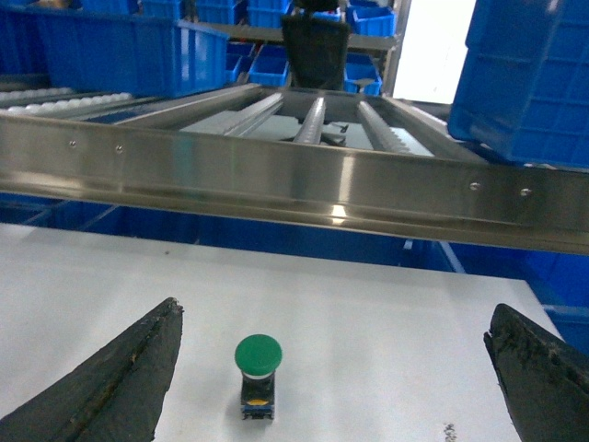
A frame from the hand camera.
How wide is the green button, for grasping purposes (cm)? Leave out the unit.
3.7
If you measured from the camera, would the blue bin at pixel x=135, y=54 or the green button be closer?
green button
